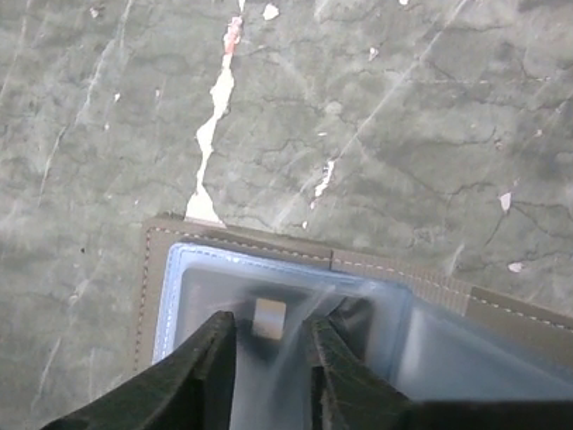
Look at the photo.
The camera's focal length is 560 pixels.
Say whether the spot at pixel (441, 66) sits closer to the lens than the spot at pixel (95, 234) does.
a) No
b) Yes
b
What's the length of the vector from the spot at pixel (95, 234) to the spot at pixel (235, 350)?
a) 59 mm
b) 35 mm
a
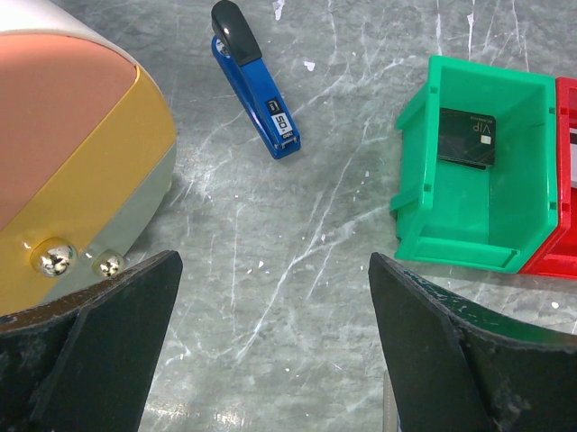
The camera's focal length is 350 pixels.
Say whether the spot at pixel (553, 172) sits closer to the lens than the spot at pixel (195, 94) does.
a) No
b) Yes
b
What's the length of the vector from the spot at pixel (323, 292) to the spot at pixel (553, 172)?
a) 152 mm
b) 101 mm
c) 230 mm
c
